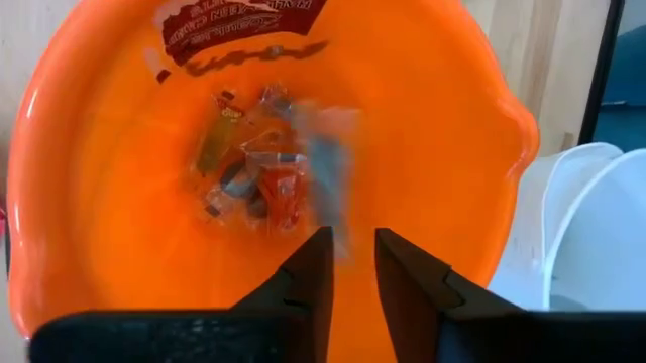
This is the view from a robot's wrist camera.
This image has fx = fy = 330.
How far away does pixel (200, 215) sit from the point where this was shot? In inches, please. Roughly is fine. ~8 inches
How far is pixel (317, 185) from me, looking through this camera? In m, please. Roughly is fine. ~0.22 meters
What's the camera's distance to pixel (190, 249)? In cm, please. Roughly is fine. ~17 centimeters
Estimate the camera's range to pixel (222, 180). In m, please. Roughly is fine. ~0.19 meters
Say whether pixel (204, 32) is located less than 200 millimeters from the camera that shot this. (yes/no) yes
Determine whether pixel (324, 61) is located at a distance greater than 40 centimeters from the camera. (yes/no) no
